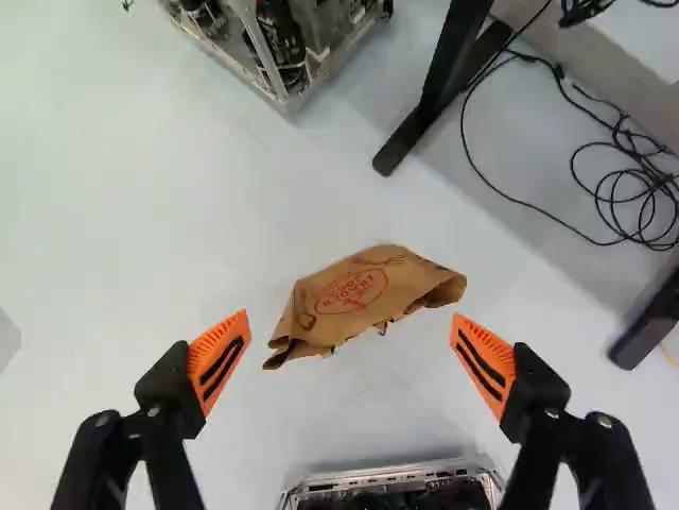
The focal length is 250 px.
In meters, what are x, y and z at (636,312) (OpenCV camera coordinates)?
(0.822, 0.136, 0.700)

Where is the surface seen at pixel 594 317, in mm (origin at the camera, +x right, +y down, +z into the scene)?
(698, 147, 704)

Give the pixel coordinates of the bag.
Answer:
(384,285)

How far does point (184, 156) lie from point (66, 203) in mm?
426

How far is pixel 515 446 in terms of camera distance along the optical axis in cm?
69.6

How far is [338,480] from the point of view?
0.66 m

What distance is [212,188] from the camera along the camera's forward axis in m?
0.77

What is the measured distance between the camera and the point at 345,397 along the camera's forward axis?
2.373 feet

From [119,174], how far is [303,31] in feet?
2.31

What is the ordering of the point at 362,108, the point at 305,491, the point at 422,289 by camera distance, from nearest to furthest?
the point at 422,289 < the point at 305,491 < the point at 362,108

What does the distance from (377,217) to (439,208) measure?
0.18m

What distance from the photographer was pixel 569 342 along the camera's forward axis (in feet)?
2.31

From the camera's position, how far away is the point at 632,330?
67.6 cm

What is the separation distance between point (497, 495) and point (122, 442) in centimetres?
84.8

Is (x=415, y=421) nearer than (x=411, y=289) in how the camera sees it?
No

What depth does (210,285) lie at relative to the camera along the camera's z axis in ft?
2.48

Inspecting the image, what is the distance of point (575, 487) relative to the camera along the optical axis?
678 millimetres

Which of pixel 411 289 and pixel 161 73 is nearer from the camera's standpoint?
pixel 411 289
